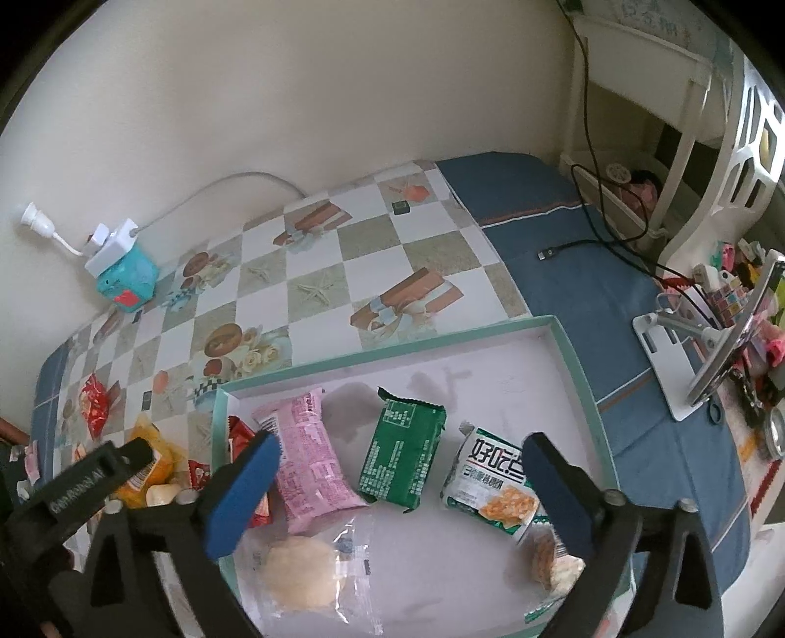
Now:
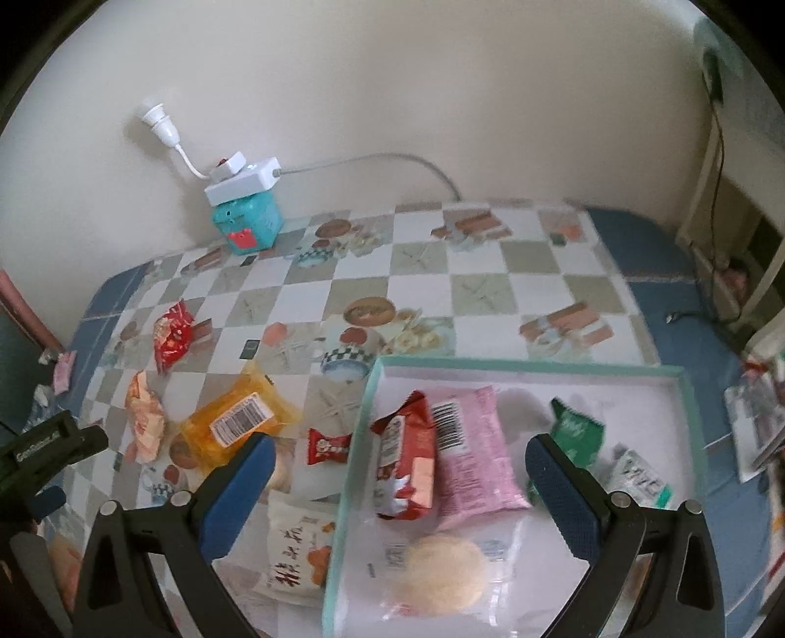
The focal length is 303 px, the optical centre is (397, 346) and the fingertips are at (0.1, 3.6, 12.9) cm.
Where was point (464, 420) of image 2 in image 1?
[282, 432]
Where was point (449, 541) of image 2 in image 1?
[298, 544]
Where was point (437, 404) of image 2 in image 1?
[262, 420]
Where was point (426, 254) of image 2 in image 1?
[267, 267]
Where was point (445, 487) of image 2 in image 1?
[279, 495]
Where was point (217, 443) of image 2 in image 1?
[132, 489]
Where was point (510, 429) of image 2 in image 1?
[347, 427]
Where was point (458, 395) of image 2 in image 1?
[279, 407]
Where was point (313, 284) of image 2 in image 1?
[181, 326]
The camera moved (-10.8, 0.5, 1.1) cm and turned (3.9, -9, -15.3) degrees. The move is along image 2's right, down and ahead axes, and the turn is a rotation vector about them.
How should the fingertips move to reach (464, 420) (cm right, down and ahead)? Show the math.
Match in image 1: (282, 432)
Lens distortion: too large to triangulate
Depth by eye ≈ 19.0 cm
Right of the camera ≈ 4.4 cm
Down from the camera ≈ 4.9 cm
From the fingertips = (right, down, depth) - fingertips = (4.4, 4.9, 19.0) - (0.1, 3.6, 12.9) = (4.3, 1.3, 6.1) cm
Between the fingers? no
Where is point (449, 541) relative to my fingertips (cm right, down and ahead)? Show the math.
Match in image 1: (298, 544)
Lens distortion: too large to triangulate
Depth by eye ≈ 15.4 cm
Right of the camera ≈ 3.1 cm
Down from the camera ≈ 11.9 cm
From the fingertips = (right, down, depth) - fingertips = (3.1, 11.9, 15.4) - (0.1, 3.6, 12.9) = (3.0, 8.3, 2.5) cm
Between the fingers? no
